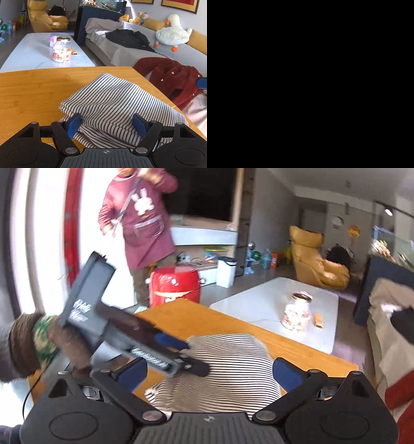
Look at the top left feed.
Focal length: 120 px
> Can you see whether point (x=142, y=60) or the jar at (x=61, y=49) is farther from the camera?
I think point (x=142, y=60).
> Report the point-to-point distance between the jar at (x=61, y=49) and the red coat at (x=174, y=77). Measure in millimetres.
722 millimeters
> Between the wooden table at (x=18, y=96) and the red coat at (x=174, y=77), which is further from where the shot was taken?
It's the red coat.
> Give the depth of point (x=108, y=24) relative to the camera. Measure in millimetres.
The depth is 2172 millimeters.
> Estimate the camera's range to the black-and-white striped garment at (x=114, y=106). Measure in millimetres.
Its depth is about 154 millimeters.
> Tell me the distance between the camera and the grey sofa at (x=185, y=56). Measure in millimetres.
The camera is 1147 millimeters from the grey sofa at (x=185, y=56).
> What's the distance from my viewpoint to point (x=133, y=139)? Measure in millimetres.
Somewhere near 119 millimeters.
